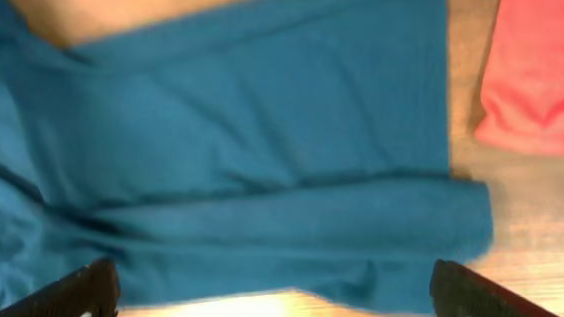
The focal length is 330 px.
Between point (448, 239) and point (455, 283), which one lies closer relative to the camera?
point (455, 283)

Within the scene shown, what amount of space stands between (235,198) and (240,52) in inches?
5.85

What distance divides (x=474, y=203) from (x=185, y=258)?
0.949ft

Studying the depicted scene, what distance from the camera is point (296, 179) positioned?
1.058ft

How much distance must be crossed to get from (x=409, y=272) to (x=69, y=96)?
41.9 centimetres

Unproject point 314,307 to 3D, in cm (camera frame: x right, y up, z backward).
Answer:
(3.3, -15.1, -33.0)

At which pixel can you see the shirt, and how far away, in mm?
(244, 147), 334 mm

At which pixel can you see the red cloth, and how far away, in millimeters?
(552, 65), 255 millimeters

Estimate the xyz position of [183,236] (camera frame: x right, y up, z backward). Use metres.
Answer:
(-0.108, -0.086, -0.360)

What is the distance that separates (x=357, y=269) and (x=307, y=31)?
0.743 feet

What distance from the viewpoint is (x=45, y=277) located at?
41.6 cm

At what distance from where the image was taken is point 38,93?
0.401 meters

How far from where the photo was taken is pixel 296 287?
0.321 m

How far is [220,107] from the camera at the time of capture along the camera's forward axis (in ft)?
1.108

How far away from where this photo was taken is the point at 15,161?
42.2 cm

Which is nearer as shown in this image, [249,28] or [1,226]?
[249,28]

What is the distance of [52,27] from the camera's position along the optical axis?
0.387 metres

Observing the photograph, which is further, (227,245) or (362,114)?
(227,245)

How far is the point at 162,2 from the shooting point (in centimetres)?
34.5
